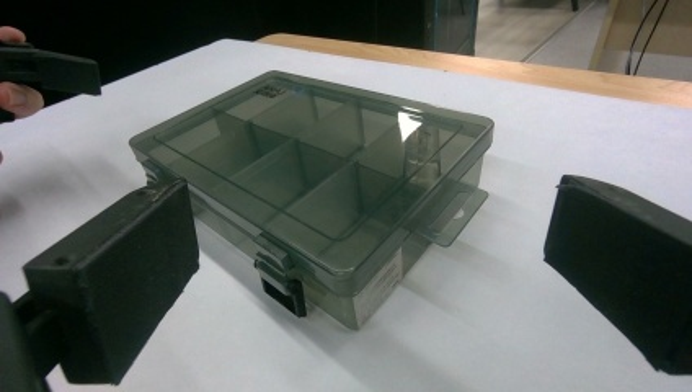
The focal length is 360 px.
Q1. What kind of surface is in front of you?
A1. A white tabletop or covering

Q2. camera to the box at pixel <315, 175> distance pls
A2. 19.0 cm

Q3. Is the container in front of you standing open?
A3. No, its lid is closed.

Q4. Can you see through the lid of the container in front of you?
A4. Yes, it's see-through.

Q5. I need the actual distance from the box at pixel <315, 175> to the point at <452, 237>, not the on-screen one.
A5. 7.7 cm

